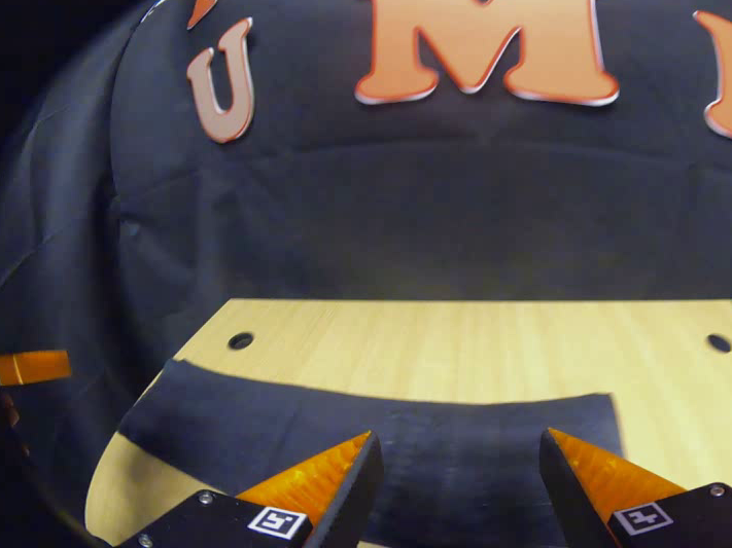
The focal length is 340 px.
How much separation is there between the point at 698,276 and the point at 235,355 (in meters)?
0.846

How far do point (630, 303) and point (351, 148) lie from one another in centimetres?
55.3

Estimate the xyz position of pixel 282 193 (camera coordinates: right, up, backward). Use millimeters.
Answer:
(-152, 158, -553)

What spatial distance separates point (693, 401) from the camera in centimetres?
22.0

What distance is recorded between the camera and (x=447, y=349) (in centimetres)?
44.9

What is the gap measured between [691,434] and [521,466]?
0.217 meters

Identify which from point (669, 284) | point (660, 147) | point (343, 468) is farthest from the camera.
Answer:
point (669, 284)

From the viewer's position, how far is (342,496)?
92 millimetres

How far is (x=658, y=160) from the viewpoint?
0.291 metres

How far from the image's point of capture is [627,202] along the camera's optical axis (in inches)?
13.66

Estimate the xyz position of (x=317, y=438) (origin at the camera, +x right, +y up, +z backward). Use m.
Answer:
(-0.068, -0.211, -0.338)

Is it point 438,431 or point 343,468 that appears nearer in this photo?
point 343,468

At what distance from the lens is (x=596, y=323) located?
41.5 centimetres

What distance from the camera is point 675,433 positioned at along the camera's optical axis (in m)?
0.195

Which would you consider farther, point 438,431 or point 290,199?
point 290,199

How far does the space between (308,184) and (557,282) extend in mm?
450

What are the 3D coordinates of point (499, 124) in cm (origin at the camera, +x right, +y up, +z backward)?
(15.8, 22.5, -36.2)

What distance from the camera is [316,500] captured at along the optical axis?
8.9 centimetres

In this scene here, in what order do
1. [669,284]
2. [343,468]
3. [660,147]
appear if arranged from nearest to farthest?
[343,468]
[660,147]
[669,284]

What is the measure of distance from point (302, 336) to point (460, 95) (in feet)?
1.600

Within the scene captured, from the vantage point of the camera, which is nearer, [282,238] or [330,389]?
[330,389]

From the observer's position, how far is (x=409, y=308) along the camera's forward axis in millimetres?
574

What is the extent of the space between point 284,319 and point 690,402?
0.682 m
